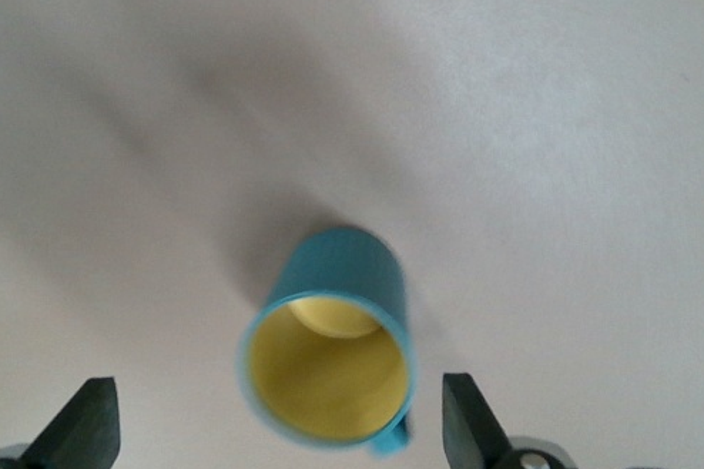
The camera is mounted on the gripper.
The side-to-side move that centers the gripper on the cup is 1.9 centimeters to the right.
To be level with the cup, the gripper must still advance 14.8 centimeters.
